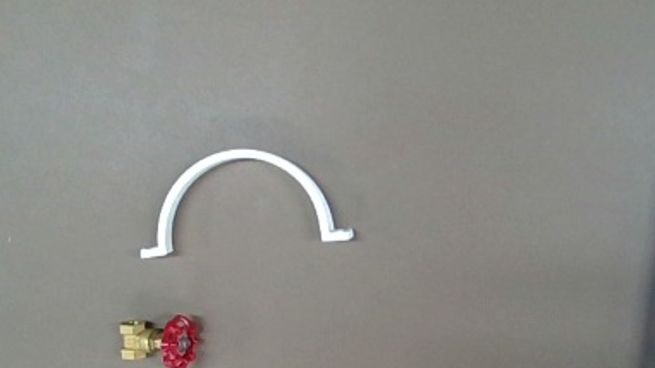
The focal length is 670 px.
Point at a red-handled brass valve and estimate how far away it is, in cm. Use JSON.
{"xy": [179, 337], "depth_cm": 61.6}
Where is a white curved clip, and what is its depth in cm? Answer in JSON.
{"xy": [332, 234], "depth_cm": 60.6}
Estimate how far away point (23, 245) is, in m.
0.653
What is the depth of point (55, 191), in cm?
64.5
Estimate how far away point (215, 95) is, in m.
0.625
